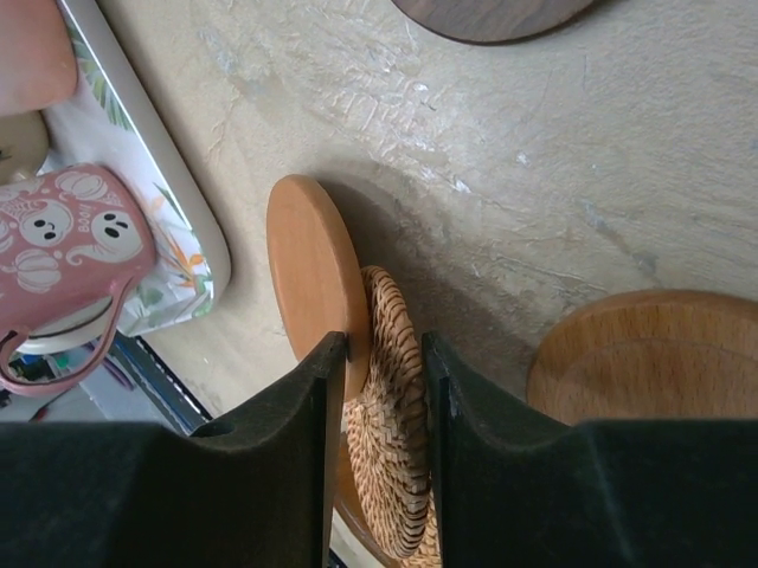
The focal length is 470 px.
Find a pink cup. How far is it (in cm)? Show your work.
Location: (77, 247)
Edges: (78, 166), (78, 380)
Span in pixels = 380 - 166 = 214 px
Physical span ≈ 13.6 cm
Distance = focal length × physical span / span in pixels = 470 × 13.6 / 214 = 29.9 cm
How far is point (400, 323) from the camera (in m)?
0.141
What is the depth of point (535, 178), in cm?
12.1
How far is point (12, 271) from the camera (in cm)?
25.3
